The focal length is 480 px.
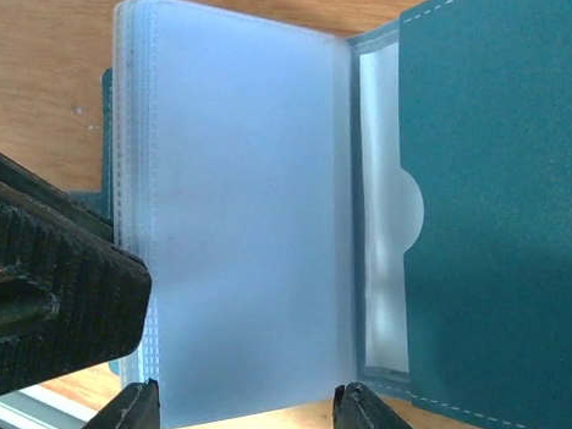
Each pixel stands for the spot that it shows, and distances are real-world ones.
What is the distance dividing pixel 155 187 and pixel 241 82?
0.108ft

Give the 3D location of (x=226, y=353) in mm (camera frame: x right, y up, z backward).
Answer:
(-14, -32, -107)

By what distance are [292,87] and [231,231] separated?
4.0 cm

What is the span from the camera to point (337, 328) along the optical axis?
127mm

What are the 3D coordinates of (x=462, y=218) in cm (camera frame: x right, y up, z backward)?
(4.2, -0.1, -12.0)

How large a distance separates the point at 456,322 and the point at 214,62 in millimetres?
85

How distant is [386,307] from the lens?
0.430ft

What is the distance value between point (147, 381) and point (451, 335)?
0.074 metres

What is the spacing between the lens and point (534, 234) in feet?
0.361

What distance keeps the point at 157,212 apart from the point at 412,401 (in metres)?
0.082

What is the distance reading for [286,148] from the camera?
0.121 m

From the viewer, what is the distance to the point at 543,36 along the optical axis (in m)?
0.111

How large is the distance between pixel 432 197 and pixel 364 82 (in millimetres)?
37

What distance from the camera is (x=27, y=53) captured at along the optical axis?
0.562ft

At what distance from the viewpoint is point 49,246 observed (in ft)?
0.224

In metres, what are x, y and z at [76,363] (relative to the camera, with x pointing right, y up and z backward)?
(-0.034, -0.024, -0.073)

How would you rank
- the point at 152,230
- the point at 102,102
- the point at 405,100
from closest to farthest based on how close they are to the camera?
the point at 152,230, the point at 405,100, the point at 102,102

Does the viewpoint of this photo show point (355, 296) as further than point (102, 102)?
No

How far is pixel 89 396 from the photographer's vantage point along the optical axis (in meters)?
0.159

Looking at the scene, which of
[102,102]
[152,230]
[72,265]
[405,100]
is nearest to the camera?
[72,265]

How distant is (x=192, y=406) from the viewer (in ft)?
0.336

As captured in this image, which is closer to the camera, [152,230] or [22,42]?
[152,230]
